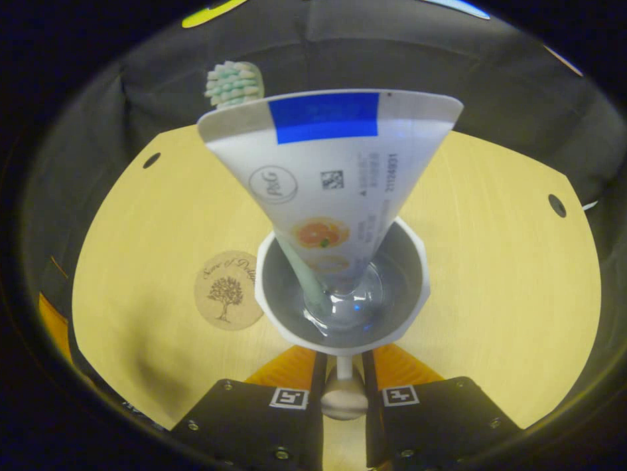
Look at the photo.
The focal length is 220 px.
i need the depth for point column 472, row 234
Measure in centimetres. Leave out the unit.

18.9

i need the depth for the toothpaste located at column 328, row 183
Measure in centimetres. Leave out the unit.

4.3

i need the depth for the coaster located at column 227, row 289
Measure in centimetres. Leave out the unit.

19.8

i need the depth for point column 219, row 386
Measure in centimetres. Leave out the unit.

6.5

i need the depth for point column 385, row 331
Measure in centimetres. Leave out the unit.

8.4

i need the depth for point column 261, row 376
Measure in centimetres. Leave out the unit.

8.2

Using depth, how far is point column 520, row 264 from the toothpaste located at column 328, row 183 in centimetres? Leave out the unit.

26.6

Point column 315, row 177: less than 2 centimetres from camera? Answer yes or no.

no

